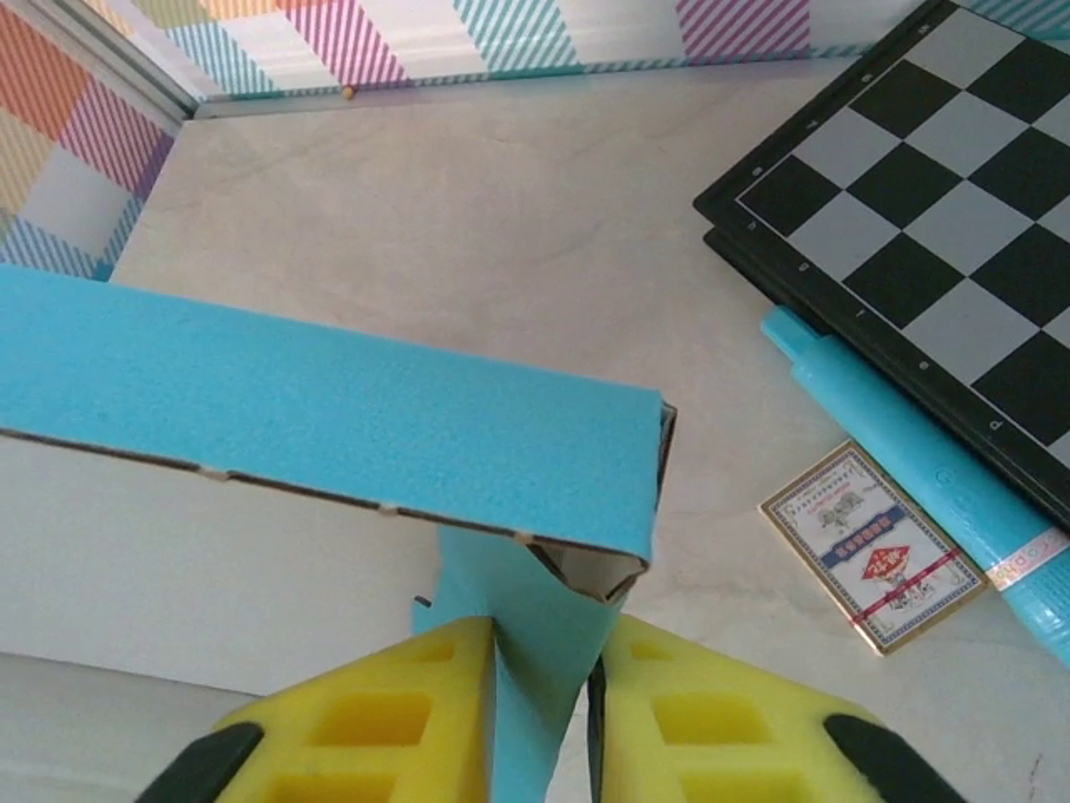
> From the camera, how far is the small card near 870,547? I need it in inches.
~12.5 in
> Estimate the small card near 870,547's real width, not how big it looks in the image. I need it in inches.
~2.3 in
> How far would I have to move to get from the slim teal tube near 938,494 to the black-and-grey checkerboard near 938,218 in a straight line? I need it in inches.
~5.6 in
